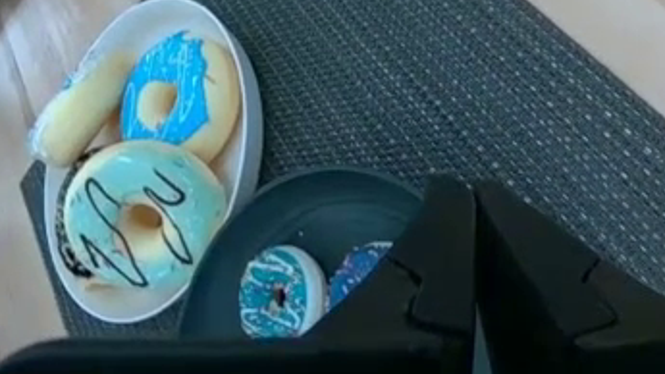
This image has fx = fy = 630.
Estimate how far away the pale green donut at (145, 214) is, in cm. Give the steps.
Physical size ≈ 7.7 cm
Edges: (145, 141), (145, 286)
Size in pixels = 286 - 141 = 145 px
Distance from the camera = focal length · physical size / size in pixels = 630 · 7.7 / 145 = 33.5 cm
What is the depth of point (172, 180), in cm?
31.7
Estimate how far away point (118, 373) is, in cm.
3.5
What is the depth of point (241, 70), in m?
0.340
